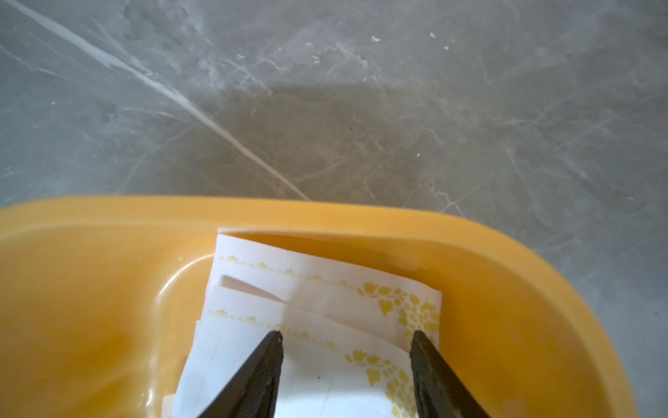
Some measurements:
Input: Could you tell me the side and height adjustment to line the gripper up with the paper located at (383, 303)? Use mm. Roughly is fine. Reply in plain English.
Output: Move the gripper 16 mm to the right and 17 mm up.
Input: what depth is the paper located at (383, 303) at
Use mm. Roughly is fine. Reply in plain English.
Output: Estimated at 91 mm.
